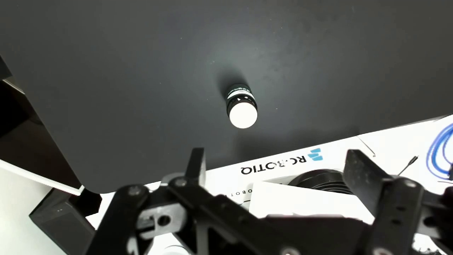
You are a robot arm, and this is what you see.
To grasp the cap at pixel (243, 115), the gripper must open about 5 cm.
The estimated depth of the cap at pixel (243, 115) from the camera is 50 cm.
